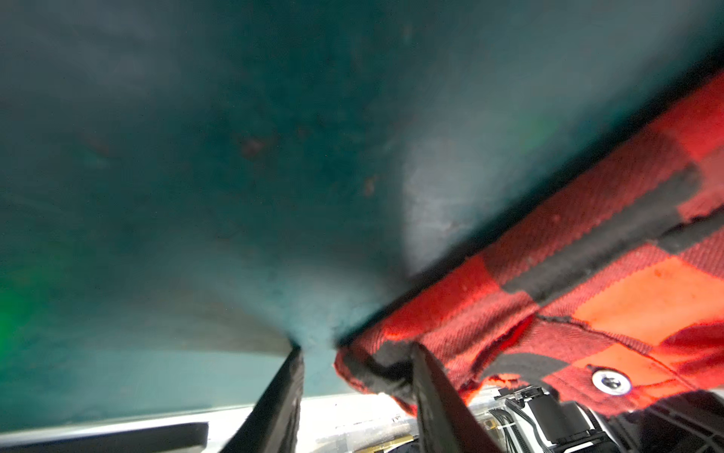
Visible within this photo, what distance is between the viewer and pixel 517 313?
3.23 inches

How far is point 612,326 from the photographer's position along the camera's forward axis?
0.307 feet

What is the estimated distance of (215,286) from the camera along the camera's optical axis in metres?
0.056

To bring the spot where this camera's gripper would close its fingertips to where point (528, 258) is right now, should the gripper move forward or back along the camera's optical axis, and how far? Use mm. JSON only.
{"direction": "back", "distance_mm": 25}

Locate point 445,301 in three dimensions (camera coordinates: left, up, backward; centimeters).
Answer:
(-2.7, -2.3, -8.0)

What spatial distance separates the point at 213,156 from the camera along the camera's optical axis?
35 millimetres

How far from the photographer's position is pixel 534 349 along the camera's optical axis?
10.0 cm

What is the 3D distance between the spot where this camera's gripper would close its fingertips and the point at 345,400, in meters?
0.104

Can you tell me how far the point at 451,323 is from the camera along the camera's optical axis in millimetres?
82

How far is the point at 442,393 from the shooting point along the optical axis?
0.236ft

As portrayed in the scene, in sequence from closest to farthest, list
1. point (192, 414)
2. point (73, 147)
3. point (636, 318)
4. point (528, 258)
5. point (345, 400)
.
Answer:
point (73, 147) → point (528, 258) → point (636, 318) → point (192, 414) → point (345, 400)

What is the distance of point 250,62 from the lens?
2.8cm

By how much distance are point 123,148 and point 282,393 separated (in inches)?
2.66

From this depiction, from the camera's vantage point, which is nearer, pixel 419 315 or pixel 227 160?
pixel 227 160

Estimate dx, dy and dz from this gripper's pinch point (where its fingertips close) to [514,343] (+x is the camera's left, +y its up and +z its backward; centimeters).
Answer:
(-6.1, 0.7, -0.3)

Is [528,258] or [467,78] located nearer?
[467,78]

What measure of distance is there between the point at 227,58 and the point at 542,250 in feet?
0.258

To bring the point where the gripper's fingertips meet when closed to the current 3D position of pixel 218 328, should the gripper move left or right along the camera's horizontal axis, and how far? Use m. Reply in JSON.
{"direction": "left", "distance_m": 0.037}

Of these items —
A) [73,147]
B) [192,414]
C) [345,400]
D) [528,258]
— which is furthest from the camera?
[345,400]

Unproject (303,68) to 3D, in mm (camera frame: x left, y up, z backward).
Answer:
(7, 17, -30)

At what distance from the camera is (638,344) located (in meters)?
0.099

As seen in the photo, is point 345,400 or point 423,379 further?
point 345,400

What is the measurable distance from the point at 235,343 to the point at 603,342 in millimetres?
137

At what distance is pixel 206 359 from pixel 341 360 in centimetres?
4.7

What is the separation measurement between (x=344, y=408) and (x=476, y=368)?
0.132 m

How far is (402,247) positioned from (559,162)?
0.119 feet

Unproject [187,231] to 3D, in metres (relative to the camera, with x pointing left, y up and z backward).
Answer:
(0.029, -0.002, -0.043)
